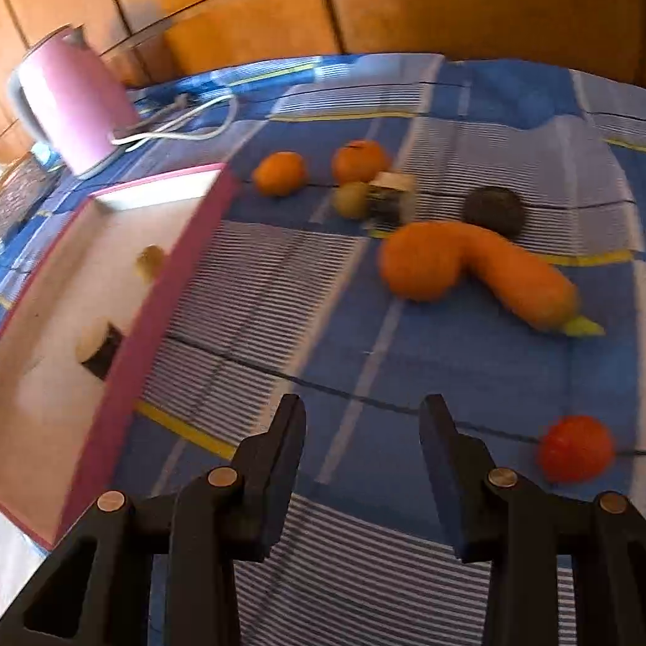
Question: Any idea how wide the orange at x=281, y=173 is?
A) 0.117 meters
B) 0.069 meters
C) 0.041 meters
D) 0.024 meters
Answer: C

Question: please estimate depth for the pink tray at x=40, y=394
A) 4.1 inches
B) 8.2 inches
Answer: B

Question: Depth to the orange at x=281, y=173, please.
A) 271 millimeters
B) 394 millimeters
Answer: A

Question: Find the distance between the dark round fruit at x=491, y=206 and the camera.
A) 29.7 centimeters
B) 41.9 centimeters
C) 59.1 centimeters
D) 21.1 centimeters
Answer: D

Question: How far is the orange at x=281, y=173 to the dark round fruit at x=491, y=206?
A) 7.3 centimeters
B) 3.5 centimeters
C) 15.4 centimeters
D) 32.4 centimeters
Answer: C

